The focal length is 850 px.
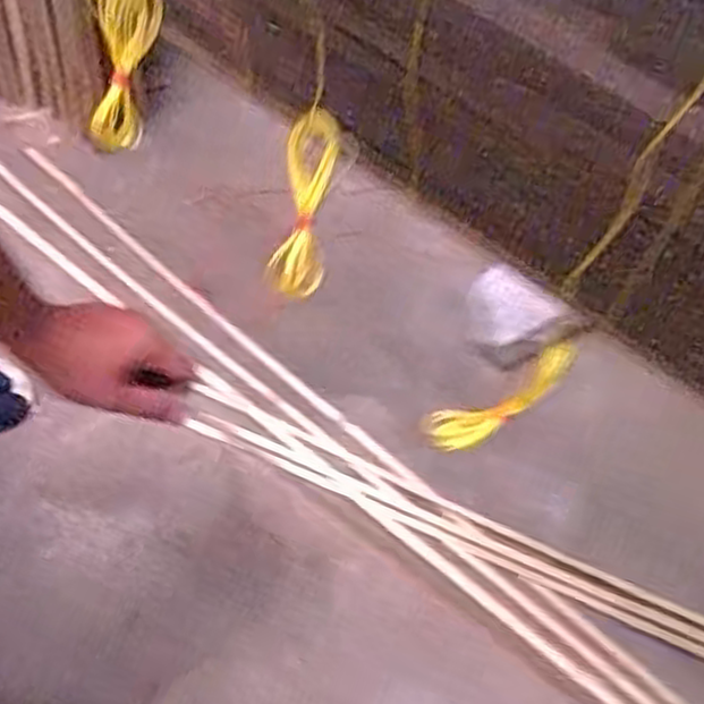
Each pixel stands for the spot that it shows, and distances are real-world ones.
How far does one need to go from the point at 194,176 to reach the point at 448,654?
72.2cm

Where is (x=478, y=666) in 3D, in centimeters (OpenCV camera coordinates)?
(14.7, 36.5, 95.9)

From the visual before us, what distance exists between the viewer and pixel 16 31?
1.142 m

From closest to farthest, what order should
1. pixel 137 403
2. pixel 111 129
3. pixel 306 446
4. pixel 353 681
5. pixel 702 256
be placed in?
pixel 702 256 → pixel 111 129 → pixel 137 403 → pixel 353 681 → pixel 306 446

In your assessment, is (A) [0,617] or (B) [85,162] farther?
(B) [85,162]

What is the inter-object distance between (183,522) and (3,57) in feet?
2.215

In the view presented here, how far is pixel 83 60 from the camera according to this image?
3.727 ft

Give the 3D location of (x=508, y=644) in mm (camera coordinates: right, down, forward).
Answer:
(183, 344, 974)

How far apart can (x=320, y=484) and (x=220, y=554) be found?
149mm

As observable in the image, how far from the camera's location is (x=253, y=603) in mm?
977

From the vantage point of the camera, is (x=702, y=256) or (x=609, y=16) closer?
(x=609, y=16)

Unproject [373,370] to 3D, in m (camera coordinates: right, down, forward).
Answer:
(0.027, 0.028, 1.139)

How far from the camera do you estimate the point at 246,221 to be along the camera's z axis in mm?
1191

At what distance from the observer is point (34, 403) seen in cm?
104.3

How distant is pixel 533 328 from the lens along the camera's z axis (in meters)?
1.035

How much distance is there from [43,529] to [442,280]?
0.605 meters

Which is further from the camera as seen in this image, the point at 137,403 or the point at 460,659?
the point at 460,659

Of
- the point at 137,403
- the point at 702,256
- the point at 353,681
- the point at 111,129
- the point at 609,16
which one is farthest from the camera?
the point at 353,681

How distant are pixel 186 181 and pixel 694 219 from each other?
0.881 m

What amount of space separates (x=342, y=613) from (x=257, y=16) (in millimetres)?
668

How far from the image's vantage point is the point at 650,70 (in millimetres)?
406

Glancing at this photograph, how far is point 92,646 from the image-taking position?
955mm

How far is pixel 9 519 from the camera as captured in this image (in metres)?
1.004
